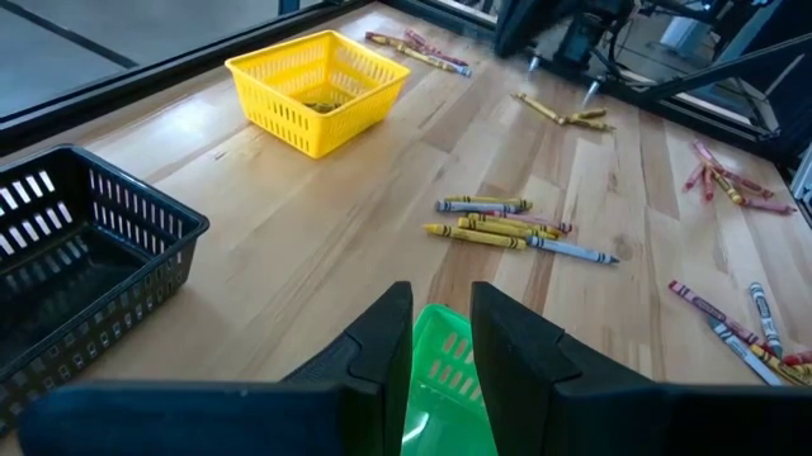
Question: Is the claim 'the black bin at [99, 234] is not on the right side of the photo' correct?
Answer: yes

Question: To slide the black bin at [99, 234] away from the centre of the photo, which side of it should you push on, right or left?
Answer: right

